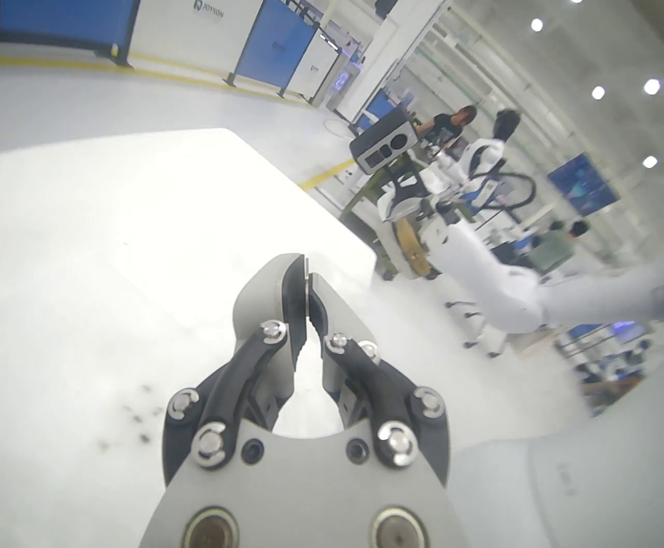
(1) From the camera, how far is the spot at pixel (246,136)? Measure in meters. Roughly is fine. Leave out the unit.
Solution: 2.3
(2) Okay, the spot at pixel (424,447) versus the spot at pixel (466,318): which one's closer to the camera?
Solution: spot at pixel (424,447)
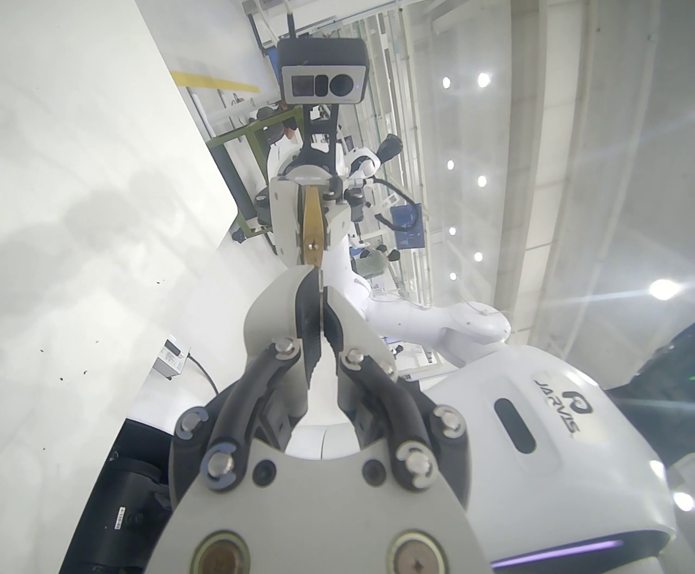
(3) From the camera, how far is the spot at pixel (158,485)? Measure in meters. Roughly is fine. Leave out the unit.
Solution: 0.6
(4) Okay, the spot at pixel (380,91) versus the spot at pixel (112,521): which one's closer to the camera?
Solution: spot at pixel (112,521)
